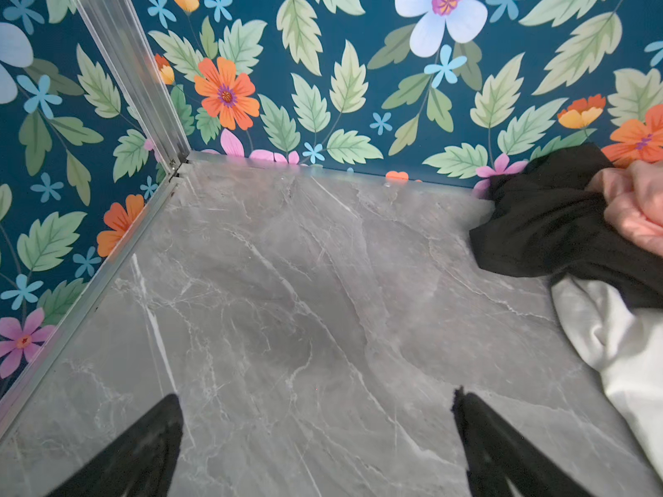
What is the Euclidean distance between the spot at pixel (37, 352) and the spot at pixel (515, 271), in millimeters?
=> approximately 526 mm
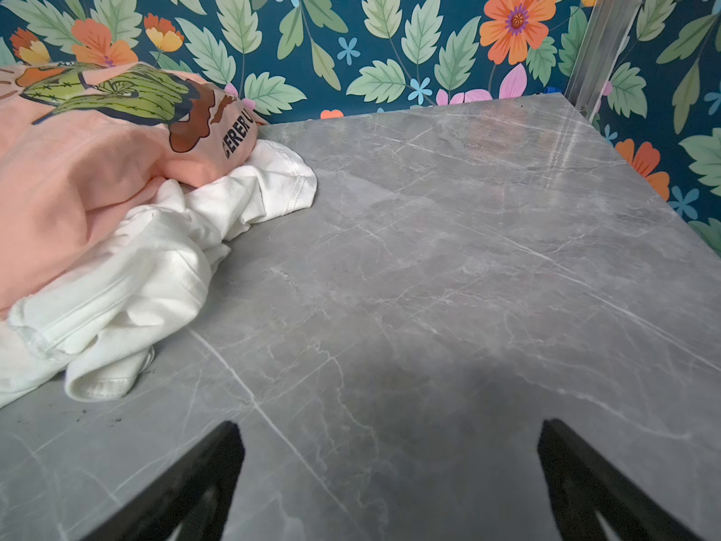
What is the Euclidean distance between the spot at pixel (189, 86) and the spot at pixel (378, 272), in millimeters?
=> approximately 240 mm
